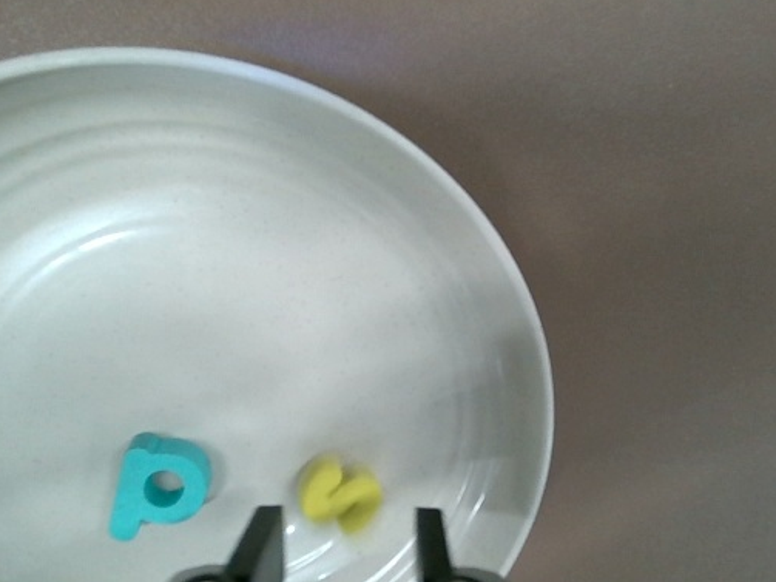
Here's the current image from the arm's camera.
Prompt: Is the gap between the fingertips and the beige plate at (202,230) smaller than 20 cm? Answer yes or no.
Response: yes

